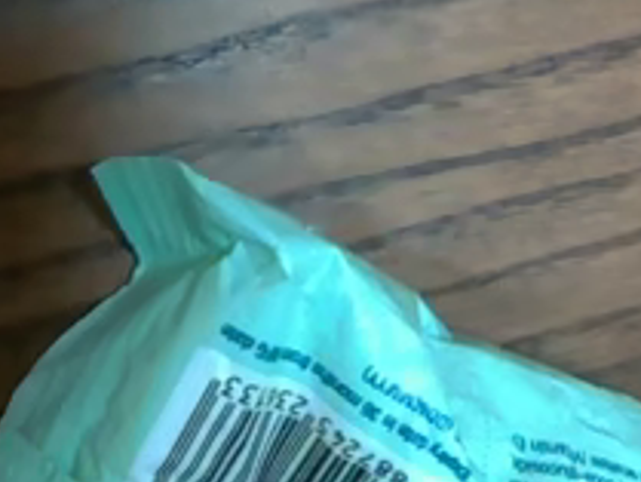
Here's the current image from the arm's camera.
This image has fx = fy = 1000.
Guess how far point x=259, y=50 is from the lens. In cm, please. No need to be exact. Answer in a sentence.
From the lens, point x=259, y=50 is about 10 centimeters away.
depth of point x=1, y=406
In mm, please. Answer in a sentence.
The camera is separated from point x=1, y=406 by 100 millimeters.
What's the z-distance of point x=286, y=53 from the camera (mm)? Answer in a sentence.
In camera coordinates, point x=286, y=53 has a depth of 102 millimeters.
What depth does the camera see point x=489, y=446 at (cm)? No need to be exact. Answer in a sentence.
The camera sees point x=489, y=446 at a depth of 10 centimeters.
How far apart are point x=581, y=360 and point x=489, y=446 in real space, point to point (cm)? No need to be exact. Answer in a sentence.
Measured point to point, point x=581, y=360 and point x=489, y=446 are 3 centimeters apart.
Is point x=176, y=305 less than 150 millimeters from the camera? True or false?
True.
